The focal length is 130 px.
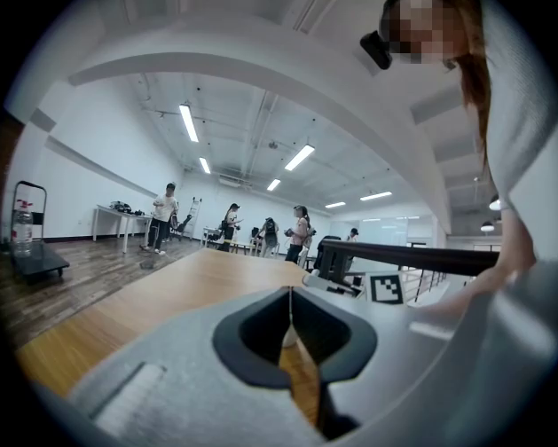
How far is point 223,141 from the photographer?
10.237 feet

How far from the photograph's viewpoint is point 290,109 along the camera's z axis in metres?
2.027

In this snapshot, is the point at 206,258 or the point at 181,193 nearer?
the point at 206,258

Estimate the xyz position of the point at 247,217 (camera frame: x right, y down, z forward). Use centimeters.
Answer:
(-117.0, -21.1, 482.3)

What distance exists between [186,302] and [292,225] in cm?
507.7

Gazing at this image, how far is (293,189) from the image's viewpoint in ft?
16.941

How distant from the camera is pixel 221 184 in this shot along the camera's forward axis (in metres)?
4.622

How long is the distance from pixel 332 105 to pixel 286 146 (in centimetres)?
260.5

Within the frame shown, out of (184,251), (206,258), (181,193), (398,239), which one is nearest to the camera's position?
(206,258)

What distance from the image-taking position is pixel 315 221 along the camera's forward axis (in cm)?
503.4

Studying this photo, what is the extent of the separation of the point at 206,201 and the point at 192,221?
2.773 feet

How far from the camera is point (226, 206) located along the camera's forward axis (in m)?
4.656

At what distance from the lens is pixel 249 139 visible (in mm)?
2886

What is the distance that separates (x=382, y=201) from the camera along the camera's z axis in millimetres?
4255

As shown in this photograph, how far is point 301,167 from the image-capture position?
3955 millimetres

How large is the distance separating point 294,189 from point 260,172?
1.457 metres

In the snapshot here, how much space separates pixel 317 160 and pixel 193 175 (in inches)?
167.07

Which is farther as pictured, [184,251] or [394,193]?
[394,193]

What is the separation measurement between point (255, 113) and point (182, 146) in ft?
8.060

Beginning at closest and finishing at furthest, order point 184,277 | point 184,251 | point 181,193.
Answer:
point 184,277, point 184,251, point 181,193

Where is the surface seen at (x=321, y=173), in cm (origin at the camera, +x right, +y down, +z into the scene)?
(137.0, -162.3, 404.8)

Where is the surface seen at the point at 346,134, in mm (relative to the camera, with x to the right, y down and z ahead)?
(1387, -1852, 2284)

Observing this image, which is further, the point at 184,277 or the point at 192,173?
the point at 192,173
